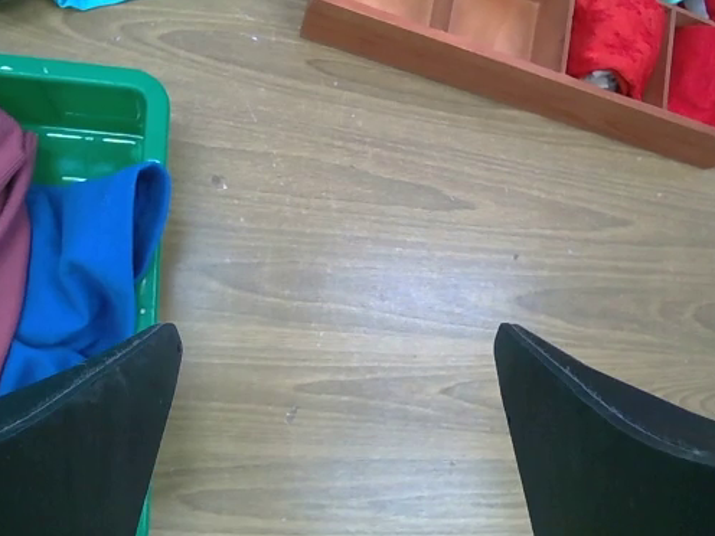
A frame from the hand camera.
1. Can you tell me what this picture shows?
Two dark gripper fingers reach over a brown wood-grain surface, with a green tray holding blue and maroon cloth on the left and a reddish-brown divided tray holding red fabric at the top right.
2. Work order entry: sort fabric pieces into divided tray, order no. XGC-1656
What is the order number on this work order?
The order number is XGC-1656.
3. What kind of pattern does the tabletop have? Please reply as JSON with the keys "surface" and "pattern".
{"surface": "tabletop", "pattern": "wood grain"}
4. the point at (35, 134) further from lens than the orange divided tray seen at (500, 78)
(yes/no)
No.
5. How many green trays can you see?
Just one
